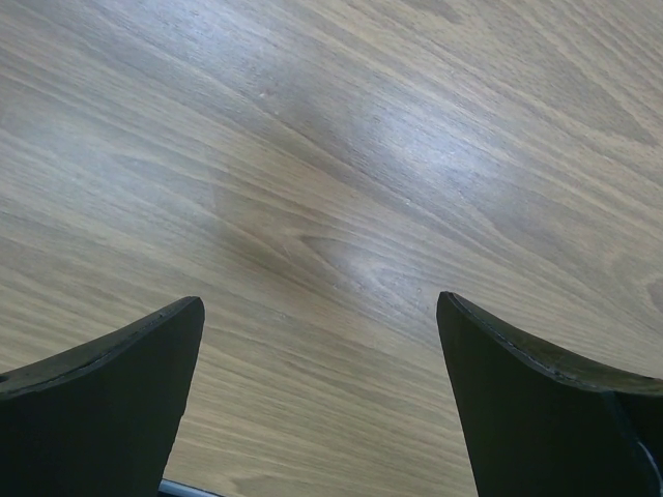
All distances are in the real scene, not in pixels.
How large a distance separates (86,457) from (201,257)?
14.2 cm

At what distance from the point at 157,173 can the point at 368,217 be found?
10.8cm

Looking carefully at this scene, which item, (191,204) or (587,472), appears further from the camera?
(191,204)

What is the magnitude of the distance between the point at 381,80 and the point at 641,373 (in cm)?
26.4

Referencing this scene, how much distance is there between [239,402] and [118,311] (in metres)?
0.088

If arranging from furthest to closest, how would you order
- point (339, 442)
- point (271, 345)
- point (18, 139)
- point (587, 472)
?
1. point (339, 442)
2. point (271, 345)
3. point (18, 139)
4. point (587, 472)

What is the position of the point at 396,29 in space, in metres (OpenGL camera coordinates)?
(0.030, 0.105, -0.192)

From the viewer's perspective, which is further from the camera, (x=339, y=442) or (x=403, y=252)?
(x=339, y=442)

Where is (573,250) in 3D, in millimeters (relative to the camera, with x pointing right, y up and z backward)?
(142, 1, -241)

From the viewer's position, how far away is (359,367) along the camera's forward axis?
0.249m

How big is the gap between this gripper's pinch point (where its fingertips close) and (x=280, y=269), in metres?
0.078

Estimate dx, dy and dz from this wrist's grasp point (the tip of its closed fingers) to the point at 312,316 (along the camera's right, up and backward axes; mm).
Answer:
(-7, -18, -85)

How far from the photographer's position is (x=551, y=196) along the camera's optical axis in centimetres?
22.8

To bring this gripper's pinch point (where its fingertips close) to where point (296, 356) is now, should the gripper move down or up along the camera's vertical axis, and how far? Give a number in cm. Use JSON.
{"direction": "down", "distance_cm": 4.3}

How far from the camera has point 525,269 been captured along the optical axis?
0.241 metres

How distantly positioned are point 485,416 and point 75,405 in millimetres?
94

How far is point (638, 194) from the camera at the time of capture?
0.768 ft

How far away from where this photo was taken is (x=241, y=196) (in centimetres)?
20.8

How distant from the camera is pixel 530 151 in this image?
218 millimetres

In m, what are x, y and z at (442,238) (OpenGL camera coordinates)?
(0.061, 0.007, -0.228)

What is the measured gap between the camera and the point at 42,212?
0.199 m

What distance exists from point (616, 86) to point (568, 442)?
0.217 meters

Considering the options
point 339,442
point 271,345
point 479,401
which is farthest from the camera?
point 339,442

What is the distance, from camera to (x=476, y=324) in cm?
11.2

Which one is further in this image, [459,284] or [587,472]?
[459,284]

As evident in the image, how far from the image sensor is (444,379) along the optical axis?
0.851 feet

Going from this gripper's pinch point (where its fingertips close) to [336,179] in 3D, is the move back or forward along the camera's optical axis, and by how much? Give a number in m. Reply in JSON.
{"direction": "forward", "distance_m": 0.062}
